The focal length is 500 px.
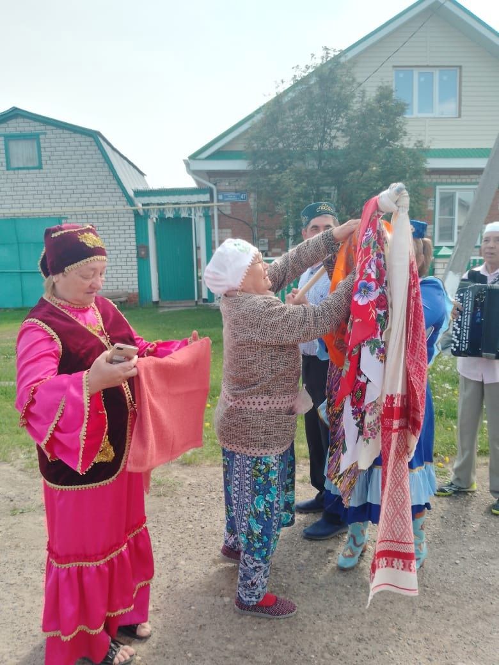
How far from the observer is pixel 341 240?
2447 millimetres

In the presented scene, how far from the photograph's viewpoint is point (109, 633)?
2.34 m

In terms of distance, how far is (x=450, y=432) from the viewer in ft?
16.4

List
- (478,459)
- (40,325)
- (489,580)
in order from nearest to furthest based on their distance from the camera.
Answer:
1. (40,325)
2. (489,580)
3. (478,459)

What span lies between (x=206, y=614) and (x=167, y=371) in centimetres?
137

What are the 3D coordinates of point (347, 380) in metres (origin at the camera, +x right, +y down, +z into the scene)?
(0.45, 0.22, 2.30)

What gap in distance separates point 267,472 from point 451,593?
1.33 metres

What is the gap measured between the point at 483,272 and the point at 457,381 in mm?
3097

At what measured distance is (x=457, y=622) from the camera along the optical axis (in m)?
2.56

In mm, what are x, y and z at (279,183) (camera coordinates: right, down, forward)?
(679, -3337, 11141)

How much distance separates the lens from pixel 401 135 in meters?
11.1

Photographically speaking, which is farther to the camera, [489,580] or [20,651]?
[489,580]

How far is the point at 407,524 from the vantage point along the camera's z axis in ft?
7.31

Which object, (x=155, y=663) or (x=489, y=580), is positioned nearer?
(x=155, y=663)

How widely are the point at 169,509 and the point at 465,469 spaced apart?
7.56 feet

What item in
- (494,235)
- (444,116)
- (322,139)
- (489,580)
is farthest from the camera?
(444,116)

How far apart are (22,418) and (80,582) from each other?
84cm

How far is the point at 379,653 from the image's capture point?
2361 mm

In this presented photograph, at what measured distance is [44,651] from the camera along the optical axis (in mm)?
2406

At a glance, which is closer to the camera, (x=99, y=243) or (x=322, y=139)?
(x=99, y=243)

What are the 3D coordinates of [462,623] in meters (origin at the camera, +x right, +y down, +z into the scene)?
(1.09, 1.49, 2.55)

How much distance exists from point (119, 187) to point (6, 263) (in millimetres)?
4048

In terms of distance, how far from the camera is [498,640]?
243cm
